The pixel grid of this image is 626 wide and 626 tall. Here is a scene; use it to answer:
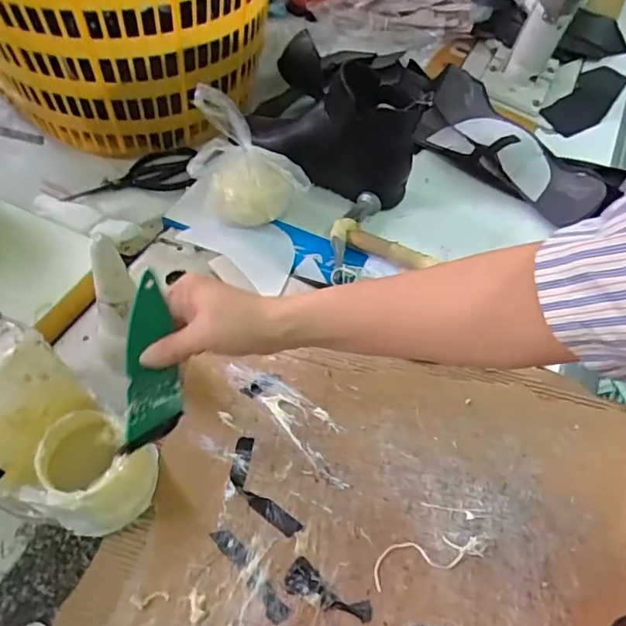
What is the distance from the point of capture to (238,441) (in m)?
0.47

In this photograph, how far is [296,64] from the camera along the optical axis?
0.75 m

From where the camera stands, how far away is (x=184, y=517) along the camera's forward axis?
0.42 meters

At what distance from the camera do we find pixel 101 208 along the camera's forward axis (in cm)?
68.6

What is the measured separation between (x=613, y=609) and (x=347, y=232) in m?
0.43

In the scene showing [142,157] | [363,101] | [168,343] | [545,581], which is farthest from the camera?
[142,157]

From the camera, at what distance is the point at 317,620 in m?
0.39

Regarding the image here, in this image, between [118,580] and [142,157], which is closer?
[118,580]

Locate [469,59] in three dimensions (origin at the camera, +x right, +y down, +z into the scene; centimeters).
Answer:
(25.2, -40.7, 86.0)

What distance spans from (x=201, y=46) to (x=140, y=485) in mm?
533

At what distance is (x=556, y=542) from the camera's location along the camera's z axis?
0.43 meters

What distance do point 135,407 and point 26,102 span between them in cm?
54.1

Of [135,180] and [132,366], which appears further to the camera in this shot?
[135,180]

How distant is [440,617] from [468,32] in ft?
2.87

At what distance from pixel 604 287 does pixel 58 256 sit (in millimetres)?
566

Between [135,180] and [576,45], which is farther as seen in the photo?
[576,45]

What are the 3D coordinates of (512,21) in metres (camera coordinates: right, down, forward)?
(0.352, -0.514, 0.945)

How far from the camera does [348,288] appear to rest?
0.37 metres

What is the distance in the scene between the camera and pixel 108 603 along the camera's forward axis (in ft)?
1.27

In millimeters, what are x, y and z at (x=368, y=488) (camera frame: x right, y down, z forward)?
(46, 147, 448)

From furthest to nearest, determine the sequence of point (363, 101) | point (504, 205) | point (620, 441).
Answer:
point (504, 205), point (363, 101), point (620, 441)

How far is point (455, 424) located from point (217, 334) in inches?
9.55

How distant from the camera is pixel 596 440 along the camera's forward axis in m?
0.49
